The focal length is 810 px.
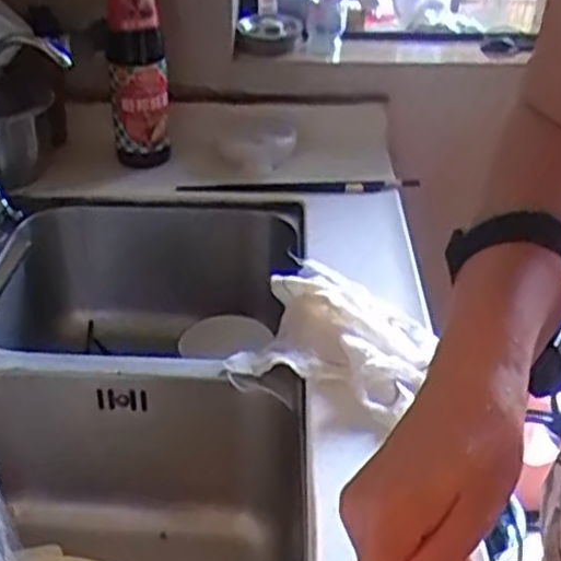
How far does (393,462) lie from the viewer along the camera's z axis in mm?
357

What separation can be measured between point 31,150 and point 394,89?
432 millimetres

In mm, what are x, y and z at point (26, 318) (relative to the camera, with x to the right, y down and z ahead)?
(-266, 40, 826)

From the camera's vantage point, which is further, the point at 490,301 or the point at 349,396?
the point at 349,396

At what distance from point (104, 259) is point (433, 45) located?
52.6cm

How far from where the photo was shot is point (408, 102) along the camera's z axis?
99.7 centimetres

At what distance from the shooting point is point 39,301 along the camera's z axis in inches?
33.35

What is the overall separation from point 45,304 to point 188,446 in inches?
10.36

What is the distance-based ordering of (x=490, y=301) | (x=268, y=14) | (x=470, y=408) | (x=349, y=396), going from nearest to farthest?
(x=470, y=408) → (x=490, y=301) → (x=349, y=396) → (x=268, y=14)

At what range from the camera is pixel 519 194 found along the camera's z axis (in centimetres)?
46.2

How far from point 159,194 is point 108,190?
0.185 feet

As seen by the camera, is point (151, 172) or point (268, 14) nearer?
point (151, 172)

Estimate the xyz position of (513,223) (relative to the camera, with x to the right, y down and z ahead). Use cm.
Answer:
(11.9, -2.8, 43.0)

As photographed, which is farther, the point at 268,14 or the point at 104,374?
the point at 268,14

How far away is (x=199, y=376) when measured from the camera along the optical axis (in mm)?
678

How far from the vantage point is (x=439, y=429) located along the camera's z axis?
35.4cm

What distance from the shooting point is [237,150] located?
0.922 meters

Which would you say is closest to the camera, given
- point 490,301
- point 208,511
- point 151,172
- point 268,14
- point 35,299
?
point 490,301

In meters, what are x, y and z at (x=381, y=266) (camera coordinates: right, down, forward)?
(0.106, -0.014, 0.879)

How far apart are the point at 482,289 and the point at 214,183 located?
1.778ft

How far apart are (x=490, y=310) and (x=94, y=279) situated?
598 mm

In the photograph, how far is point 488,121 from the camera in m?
1.000

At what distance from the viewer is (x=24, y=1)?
0.856 m
